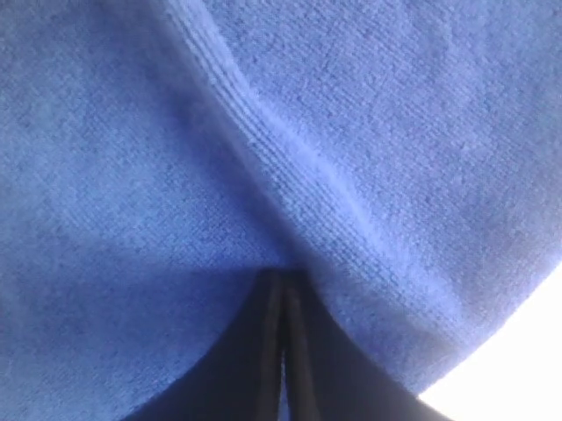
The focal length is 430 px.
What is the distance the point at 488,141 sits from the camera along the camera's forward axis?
0.103 m

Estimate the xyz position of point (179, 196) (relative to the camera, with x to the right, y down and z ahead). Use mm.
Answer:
(-25, 1, 106)

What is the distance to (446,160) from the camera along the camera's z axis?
0.103m

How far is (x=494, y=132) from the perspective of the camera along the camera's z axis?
10.3 cm

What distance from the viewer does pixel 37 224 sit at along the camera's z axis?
0.340 feet

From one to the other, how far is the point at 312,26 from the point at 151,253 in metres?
0.066

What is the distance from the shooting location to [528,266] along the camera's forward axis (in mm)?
109

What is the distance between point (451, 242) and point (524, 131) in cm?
3.1

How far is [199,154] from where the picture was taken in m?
0.104

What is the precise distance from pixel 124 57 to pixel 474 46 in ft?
0.261

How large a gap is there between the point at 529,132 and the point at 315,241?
57mm

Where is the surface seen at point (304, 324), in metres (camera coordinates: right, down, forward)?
(0.005, 0.027, 0.088)

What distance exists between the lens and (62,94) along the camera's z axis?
0.098 m

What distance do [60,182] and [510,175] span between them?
0.106m

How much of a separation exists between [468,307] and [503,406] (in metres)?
0.047

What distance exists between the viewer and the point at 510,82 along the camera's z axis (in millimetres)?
102

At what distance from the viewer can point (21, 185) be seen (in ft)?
0.332

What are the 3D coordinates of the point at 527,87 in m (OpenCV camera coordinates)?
(0.058, -0.025, 0.102)
